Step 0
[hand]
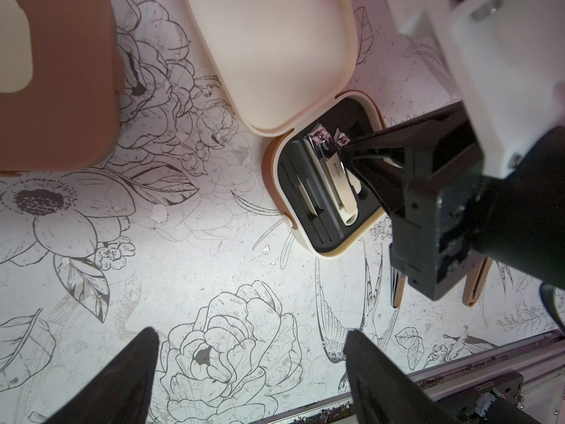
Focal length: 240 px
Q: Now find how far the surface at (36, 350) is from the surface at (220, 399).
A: 13.9 centimetres.
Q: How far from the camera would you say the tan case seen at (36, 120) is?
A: 10.3 centimetres.
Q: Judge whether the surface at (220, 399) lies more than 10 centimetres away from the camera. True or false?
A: True.
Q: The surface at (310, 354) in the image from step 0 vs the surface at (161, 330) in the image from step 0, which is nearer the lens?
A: The surface at (161, 330) in the image from step 0.
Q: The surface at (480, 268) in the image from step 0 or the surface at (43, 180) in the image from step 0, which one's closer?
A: The surface at (43, 180) in the image from step 0.
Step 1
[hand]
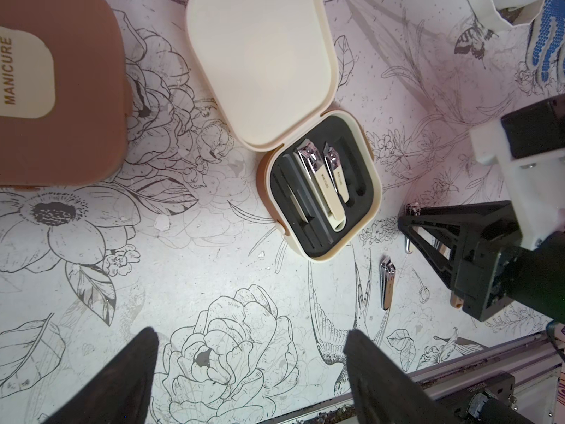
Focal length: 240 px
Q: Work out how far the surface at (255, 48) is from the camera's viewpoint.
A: 17.7 centimetres.
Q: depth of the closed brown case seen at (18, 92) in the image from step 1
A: 10.7 centimetres.
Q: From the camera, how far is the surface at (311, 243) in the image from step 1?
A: 22.0 centimetres.
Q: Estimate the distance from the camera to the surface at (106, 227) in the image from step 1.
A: 15.4 centimetres.
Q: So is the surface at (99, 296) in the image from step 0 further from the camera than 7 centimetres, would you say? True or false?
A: True.
